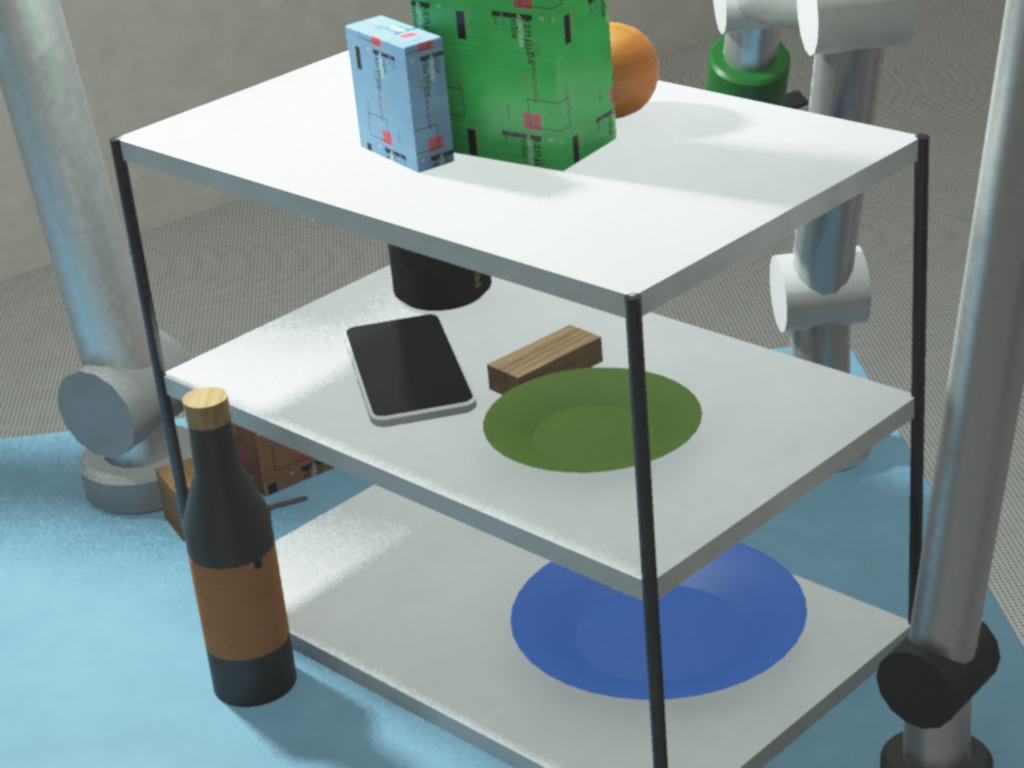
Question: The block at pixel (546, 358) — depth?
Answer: 1.3 m, roughly.

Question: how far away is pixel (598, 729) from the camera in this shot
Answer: Maybe 1.3 m.

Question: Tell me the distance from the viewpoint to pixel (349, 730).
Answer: I'd estimate 1.3 m.

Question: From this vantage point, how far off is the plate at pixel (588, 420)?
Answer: It's 1.3 m away.

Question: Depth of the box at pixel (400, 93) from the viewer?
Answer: Roughly 1.2 m.

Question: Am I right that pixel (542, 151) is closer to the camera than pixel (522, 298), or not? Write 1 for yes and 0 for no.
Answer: 1

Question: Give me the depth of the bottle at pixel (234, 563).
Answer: I'd say 1.3 m.

